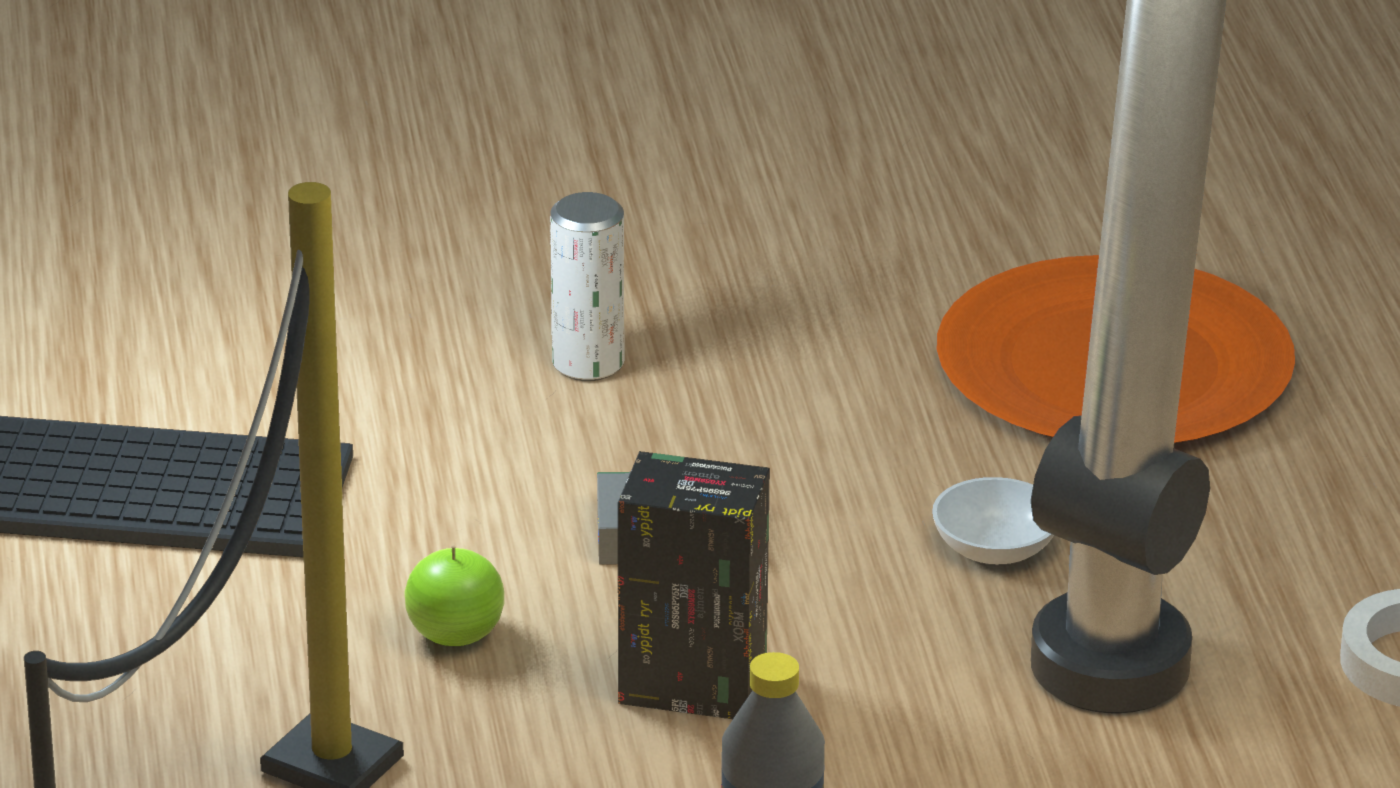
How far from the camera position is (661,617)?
133.37 inches

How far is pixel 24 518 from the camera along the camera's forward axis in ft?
11.780

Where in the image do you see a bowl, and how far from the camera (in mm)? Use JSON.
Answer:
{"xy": [989, 520], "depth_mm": 3611}

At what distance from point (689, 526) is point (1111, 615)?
29.2 centimetres

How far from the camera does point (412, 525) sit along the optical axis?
142.17 inches

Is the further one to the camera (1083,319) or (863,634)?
(1083,319)

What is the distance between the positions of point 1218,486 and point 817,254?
1.381 feet

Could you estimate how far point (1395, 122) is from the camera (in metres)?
4.100

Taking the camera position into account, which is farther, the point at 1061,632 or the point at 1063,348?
the point at 1063,348

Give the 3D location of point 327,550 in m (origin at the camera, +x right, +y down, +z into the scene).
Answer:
(-0.236, 0.099, 3.267)

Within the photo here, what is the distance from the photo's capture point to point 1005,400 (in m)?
3.729

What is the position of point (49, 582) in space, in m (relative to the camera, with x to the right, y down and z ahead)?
(-0.448, 0.130, 3.549)

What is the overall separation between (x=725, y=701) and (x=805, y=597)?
0.501ft

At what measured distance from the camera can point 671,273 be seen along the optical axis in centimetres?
389.9

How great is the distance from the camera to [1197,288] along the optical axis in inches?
151.98

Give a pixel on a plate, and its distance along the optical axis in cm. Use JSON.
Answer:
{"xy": [1045, 341], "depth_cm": 381.3}

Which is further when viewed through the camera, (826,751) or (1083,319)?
(1083,319)

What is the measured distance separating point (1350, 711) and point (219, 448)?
2.709 ft

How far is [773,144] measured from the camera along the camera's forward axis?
4.064 m
